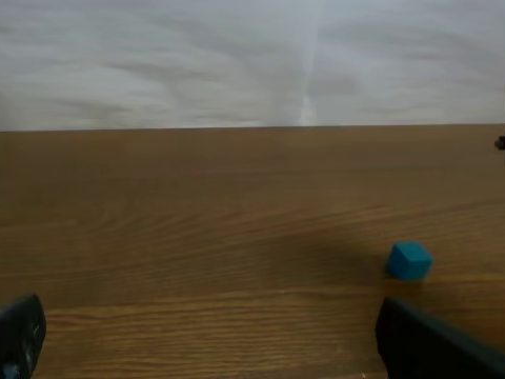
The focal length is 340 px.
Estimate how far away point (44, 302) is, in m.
0.29
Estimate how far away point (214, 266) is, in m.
0.34
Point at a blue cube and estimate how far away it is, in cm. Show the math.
Location: (409, 262)
Opposite edges: (401, 278), (418, 243)
Size in pixels = √((418 - 401)² + (278 - 243)²) = 39 px
Actual size ≈ 3.8 cm
Distance = focal length × actual size / size in pixels = 340 × 3.8 / 39 = 33.1 cm
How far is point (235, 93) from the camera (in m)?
0.60
